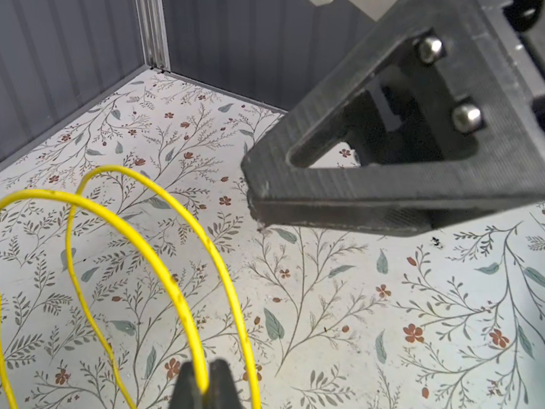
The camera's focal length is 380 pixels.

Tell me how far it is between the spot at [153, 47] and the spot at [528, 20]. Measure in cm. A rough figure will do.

Approximately 76 centimeters.

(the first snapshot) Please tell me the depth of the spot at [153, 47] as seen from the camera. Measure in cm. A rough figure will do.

Approximately 76 centimeters.

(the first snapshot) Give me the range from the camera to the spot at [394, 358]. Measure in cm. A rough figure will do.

Approximately 40 centimeters.

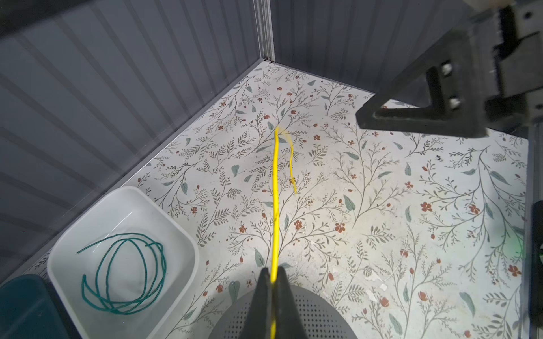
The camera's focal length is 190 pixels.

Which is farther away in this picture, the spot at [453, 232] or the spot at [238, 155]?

The spot at [238, 155].

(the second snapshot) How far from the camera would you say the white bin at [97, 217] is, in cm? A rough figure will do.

Approximately 35 centimeters.

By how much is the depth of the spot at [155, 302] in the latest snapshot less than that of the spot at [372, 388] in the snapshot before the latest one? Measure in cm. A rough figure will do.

7 centimeters.

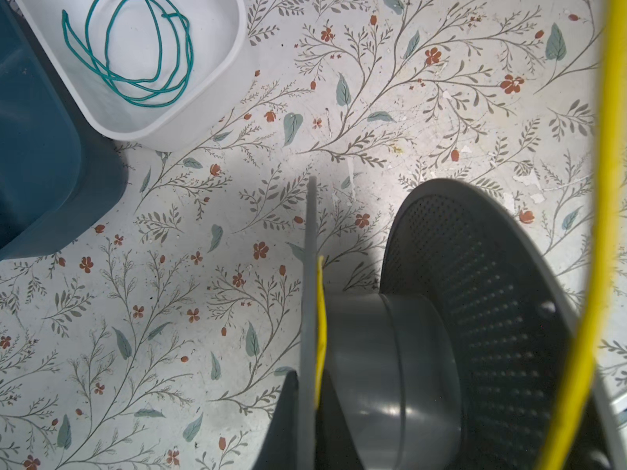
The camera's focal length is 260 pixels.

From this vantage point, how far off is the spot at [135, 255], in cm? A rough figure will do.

Approximately 28 centimeters.

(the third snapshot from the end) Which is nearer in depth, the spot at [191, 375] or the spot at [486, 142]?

The spot at [191, 375].

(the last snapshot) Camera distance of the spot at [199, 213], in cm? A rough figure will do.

Approximately 27 centimeters.

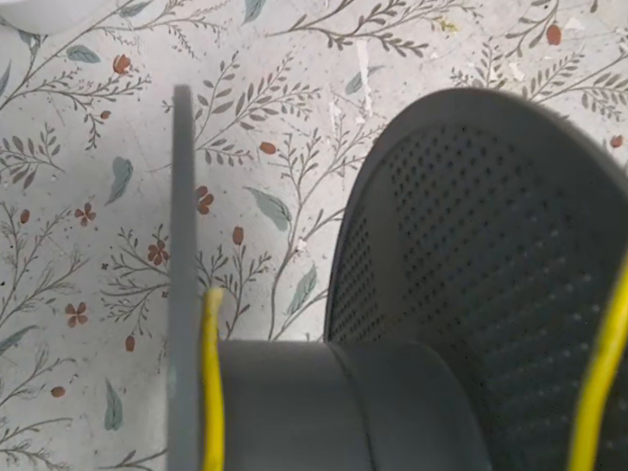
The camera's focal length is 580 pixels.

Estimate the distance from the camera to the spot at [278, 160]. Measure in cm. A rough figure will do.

Approximately 33 centimeters.

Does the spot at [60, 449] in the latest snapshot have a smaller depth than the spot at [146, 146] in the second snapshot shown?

Yes.

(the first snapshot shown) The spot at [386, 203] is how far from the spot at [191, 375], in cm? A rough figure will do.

Approximately 7 centimeters.

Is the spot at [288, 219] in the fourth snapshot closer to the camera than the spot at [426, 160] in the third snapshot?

No.

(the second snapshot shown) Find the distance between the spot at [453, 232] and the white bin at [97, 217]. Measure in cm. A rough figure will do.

Approximately 63 centimeters.

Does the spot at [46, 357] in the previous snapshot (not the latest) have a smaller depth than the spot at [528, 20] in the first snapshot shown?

No.

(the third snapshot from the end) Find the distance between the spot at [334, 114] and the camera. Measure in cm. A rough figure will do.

Approximately 50 centimeters.

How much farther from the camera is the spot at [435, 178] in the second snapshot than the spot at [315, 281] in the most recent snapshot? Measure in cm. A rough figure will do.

6 centimeters.

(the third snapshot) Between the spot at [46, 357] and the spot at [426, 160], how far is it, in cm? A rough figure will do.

Approximately 45 centimeters.

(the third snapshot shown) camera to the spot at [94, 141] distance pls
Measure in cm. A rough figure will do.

Approximately 24 centimeters.

